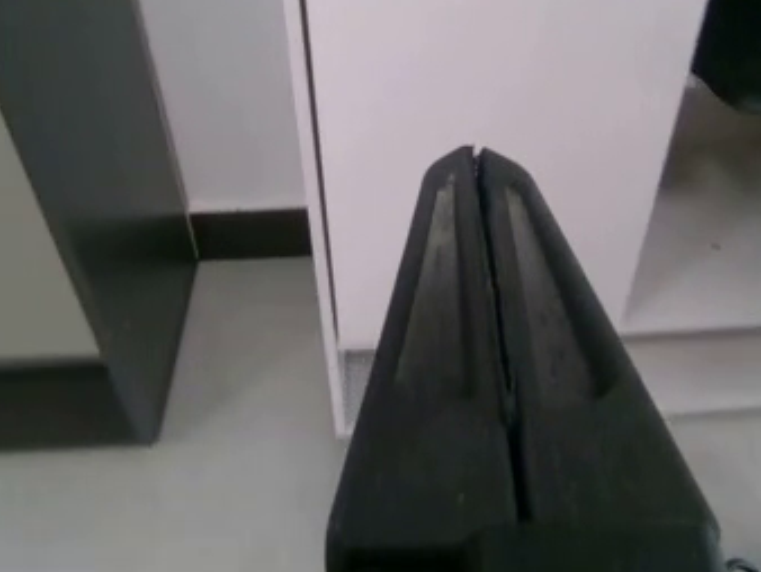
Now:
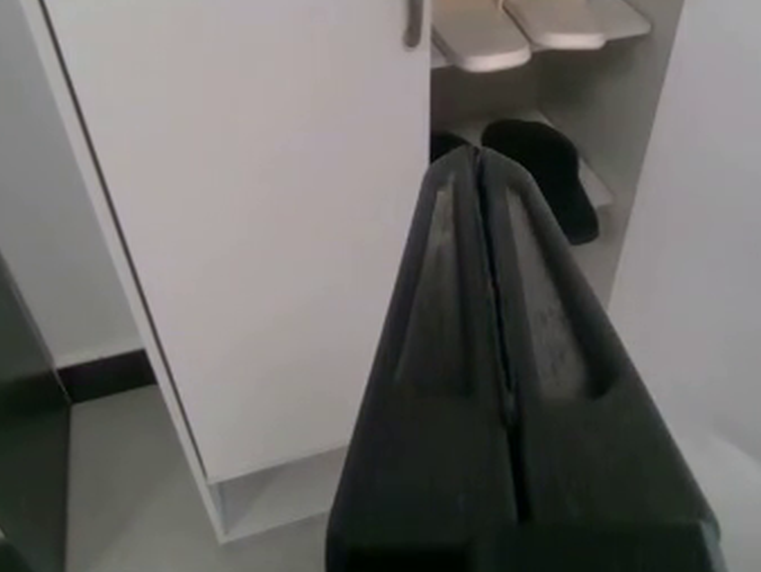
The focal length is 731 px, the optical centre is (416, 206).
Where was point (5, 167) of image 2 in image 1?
out of view
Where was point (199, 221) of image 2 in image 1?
out of view
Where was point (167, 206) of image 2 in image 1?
out of view
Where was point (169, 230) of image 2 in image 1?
out of view
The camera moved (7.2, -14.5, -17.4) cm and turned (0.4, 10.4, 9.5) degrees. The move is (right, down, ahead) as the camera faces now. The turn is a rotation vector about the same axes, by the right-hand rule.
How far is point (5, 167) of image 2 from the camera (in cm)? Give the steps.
In image 1: out of view, so can't triangulate
Depth by eye ~ 75.2 cm
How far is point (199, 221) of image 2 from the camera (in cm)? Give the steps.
In image 1: out of view, so can't triangulate
Depth by eye ~ 56.9 cm
